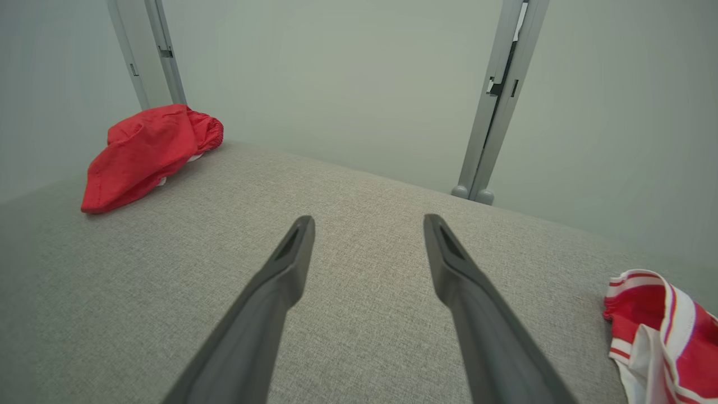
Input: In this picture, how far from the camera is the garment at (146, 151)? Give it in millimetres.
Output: About 339 millimetres
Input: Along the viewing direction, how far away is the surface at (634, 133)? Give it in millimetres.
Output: About 501 millimetres
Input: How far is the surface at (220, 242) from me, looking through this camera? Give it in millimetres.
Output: About 291 millimetres
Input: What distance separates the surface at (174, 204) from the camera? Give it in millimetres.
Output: About 346 millimetres
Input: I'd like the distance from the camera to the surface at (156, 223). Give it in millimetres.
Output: About 313 millimetres
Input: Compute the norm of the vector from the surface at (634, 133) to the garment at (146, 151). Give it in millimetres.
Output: About 805 millimetres
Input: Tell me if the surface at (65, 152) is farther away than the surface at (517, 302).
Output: Yes
